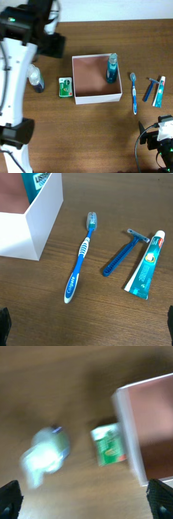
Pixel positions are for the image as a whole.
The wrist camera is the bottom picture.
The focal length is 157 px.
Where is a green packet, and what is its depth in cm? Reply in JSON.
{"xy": [108, 444], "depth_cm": 35.7}
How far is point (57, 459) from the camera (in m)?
0.290
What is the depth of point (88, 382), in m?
0.376
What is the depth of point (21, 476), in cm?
40.2
